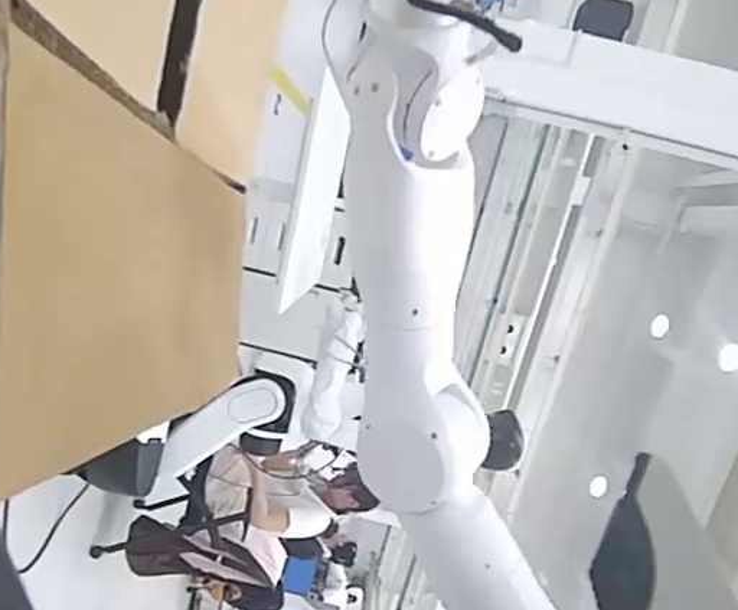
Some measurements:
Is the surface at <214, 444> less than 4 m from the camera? yes
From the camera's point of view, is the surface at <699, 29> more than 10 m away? no
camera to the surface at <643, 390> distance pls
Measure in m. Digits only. 6.85
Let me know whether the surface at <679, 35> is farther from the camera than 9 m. no
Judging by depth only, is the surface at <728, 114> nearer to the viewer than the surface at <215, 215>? no
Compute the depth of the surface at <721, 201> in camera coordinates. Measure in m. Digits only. 6.62
